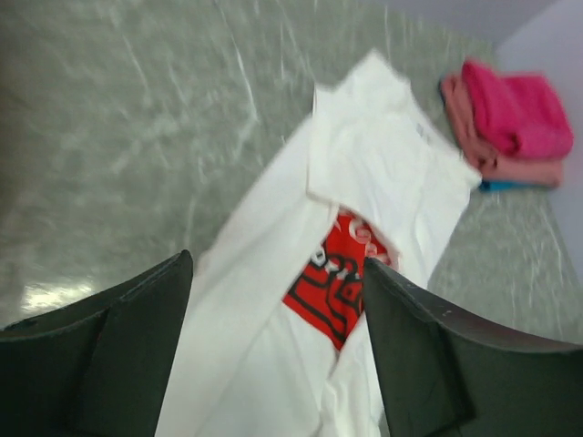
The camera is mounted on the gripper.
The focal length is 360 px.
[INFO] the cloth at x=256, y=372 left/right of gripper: left
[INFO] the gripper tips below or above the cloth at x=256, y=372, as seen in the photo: above
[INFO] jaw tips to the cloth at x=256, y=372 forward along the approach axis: 0.023 m
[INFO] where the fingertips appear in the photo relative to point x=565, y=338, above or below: above
